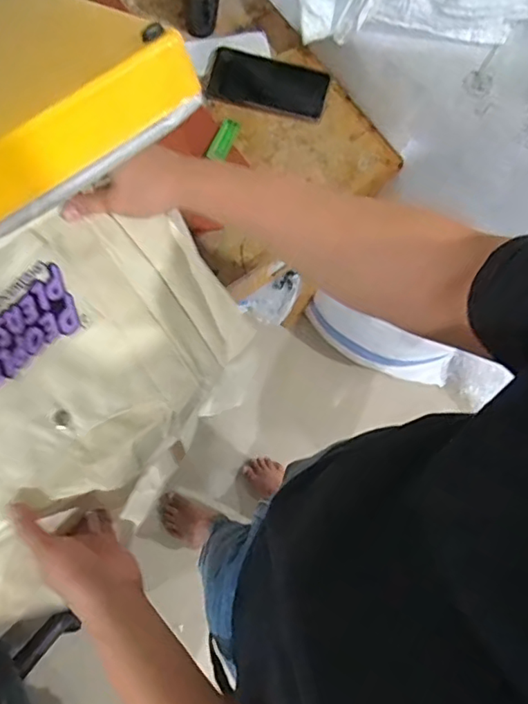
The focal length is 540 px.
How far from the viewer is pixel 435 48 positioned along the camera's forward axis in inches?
28.13

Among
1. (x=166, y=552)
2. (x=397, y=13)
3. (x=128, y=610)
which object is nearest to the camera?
(x=128, y=610)

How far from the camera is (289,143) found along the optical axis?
76.8 centimetres

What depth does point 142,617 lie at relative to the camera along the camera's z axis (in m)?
0.402

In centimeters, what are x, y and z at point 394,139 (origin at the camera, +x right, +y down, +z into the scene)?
(17.2, -28.7, 78.0)

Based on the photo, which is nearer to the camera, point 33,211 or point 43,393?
point 33,211

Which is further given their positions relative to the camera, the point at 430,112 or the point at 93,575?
the point at 430,112

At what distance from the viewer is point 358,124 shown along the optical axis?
792mm

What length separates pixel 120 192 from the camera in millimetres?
481

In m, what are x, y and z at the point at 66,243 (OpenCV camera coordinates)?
(-0.187, -0.101, 0.496)

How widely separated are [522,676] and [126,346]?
1.213 ft

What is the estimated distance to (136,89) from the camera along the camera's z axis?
294mm

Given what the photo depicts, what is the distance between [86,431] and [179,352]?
0.109 m

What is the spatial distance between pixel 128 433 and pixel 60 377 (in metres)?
0.080

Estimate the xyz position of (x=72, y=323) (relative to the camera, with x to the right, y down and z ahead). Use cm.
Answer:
(-17.5, -2.4, 47.6)

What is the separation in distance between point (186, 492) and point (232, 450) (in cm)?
16.5

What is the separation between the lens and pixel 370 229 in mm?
425

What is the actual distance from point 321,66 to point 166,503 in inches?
40.53

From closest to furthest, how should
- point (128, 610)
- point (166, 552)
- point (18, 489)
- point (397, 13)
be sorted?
1. point (128, 610)
2. point (18, 489)
3. point (397, 13)
4. point (166, 552)

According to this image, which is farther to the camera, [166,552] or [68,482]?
[166,552]

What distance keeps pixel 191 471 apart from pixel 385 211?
1102mm

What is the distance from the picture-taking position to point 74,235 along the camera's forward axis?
498 millimetres

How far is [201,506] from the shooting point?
1.380 m
